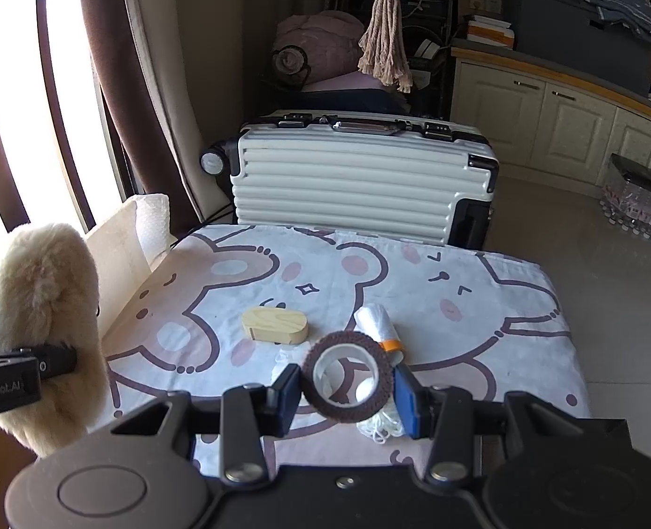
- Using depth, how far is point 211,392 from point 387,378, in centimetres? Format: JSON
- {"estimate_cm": 26.4}
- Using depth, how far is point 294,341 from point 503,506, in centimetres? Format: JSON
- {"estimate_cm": 37.0}
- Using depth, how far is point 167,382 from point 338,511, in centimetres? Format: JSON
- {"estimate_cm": 32.9}
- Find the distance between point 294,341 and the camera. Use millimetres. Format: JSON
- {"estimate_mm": 401}
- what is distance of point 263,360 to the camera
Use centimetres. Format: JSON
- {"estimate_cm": 37.7}
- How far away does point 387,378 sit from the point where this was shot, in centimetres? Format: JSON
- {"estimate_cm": 11.9}
